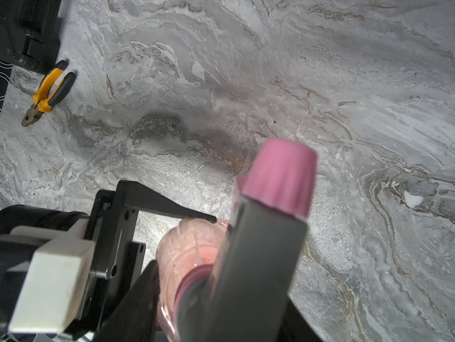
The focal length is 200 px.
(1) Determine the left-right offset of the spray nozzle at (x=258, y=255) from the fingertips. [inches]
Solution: right 0.5 inches
